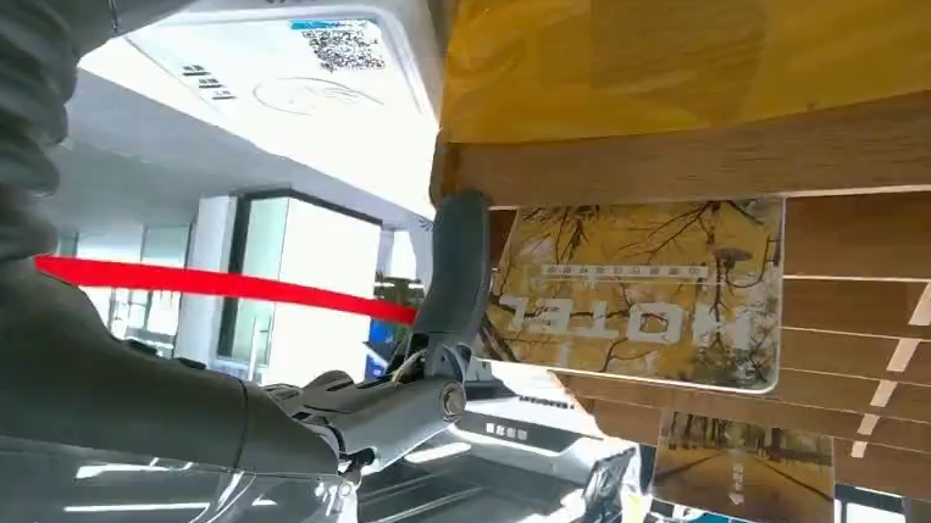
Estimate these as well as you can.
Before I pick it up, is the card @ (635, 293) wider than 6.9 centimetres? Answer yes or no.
No

